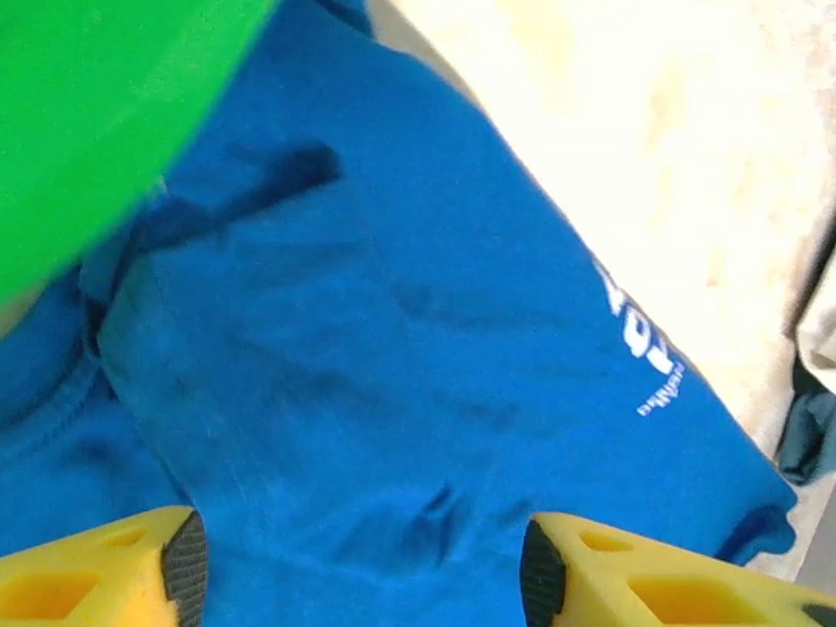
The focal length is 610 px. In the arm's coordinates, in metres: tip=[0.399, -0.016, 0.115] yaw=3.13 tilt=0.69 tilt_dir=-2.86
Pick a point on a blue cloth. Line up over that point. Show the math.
Blue cloth: pixel (350, 345)
Spot straight below the gripper: (164, 382)
Error right in the picture ≈ 0.061 m
Error up in the picture ≈ -0.001 m
Picture right, in the arm's axes = (cos(yaw), sin(yaw)) = (cos(3.13), sin(3.13)) = (-1.000, 0.012)
Picture up, in the arm's axes = (-sin(yaw), cos(yaw)) = (-0.012, -1.000)
Move = error right × picture right + error up × picture up = 0.061 × (-1.000, 0.012) + (-0.001) × (-0.012, -1.000) = (-0.061, 0.002) m
Target = tip + move = (0.399, -0.016) + (-0.061, 0.002) = (0.338, -0.014) m
Length of the move = √((-0.061)² + 0.002²) = 0.061 m
Lined up before the move (within 0.02 m)? 0.061 ≥ 0.02, so no
